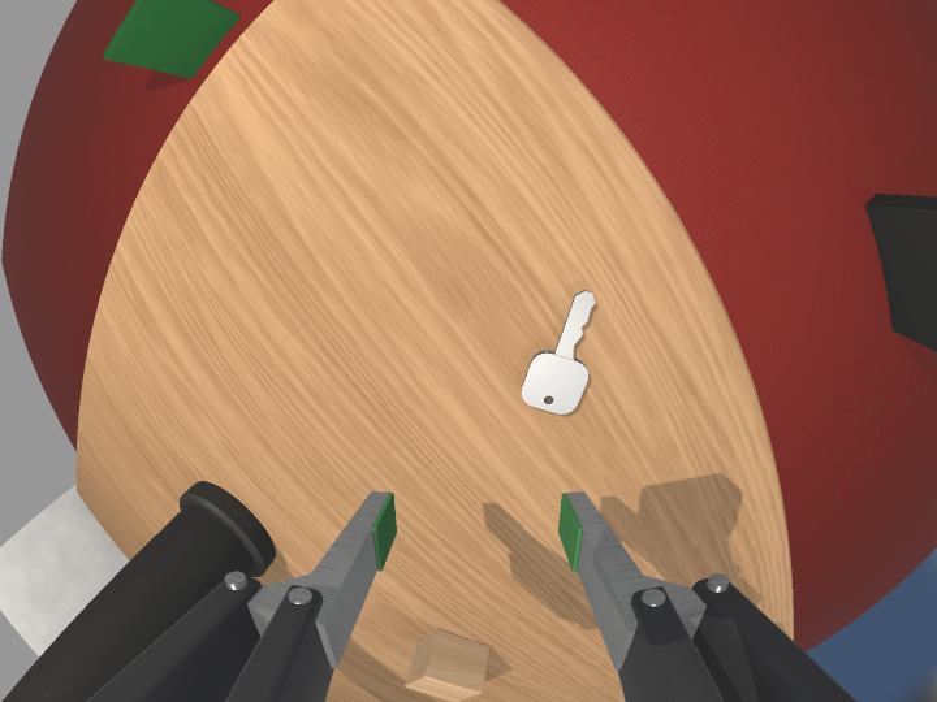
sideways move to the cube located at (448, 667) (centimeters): left: 2
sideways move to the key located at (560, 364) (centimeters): right: 3
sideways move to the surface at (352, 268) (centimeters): left: 5
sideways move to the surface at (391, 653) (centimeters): left: 8
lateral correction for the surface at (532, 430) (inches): right: 1
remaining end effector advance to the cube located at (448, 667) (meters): 0.08
